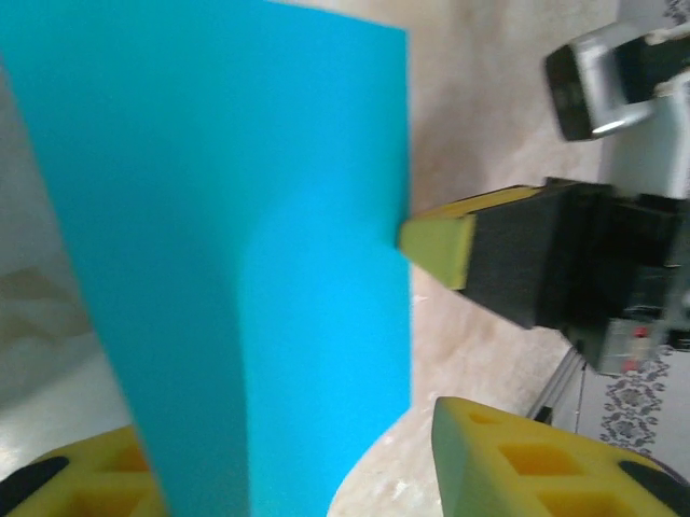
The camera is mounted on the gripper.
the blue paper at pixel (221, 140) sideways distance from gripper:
Left 0.036 m
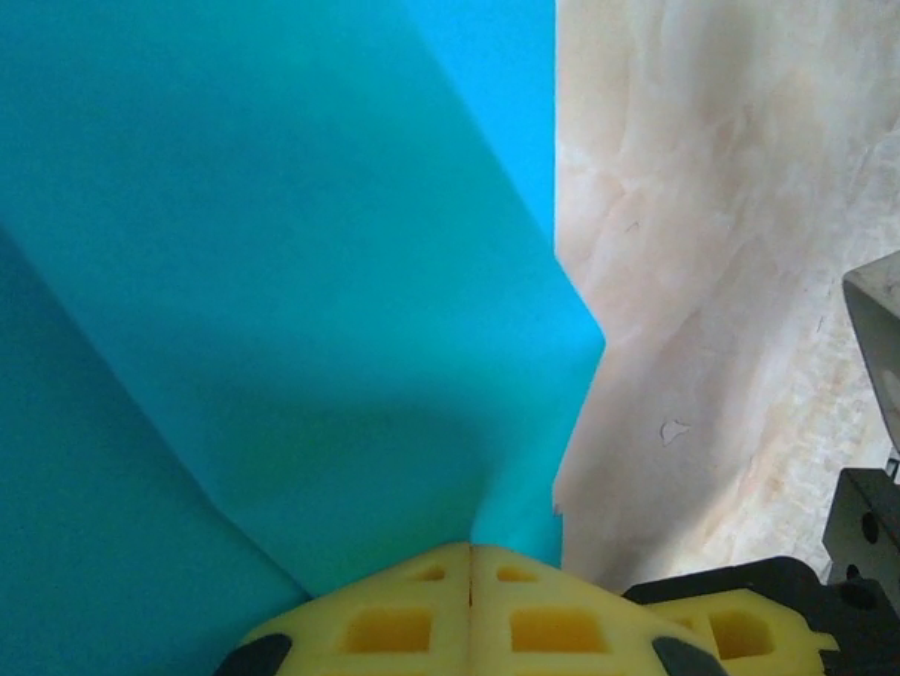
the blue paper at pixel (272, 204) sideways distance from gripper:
Left 0.019 m
